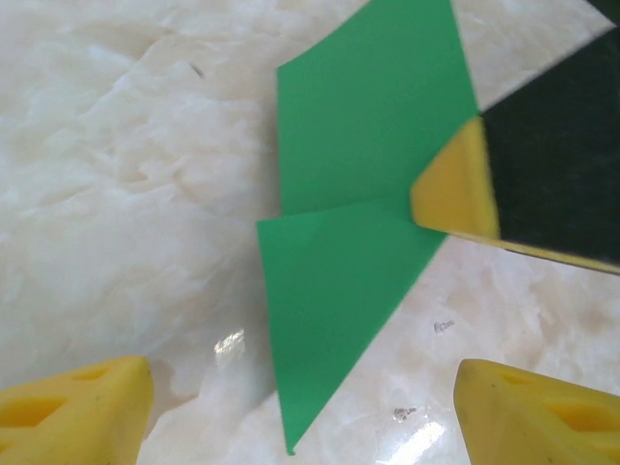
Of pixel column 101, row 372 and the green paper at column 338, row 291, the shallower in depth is pixel column 101, row 372.
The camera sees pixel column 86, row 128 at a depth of 19.8 cm.
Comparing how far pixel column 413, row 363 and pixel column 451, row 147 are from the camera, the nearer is pixel column 451, row 147.
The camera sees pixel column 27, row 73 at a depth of 19.7 cm.
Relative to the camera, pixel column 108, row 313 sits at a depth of 17.5 cm.
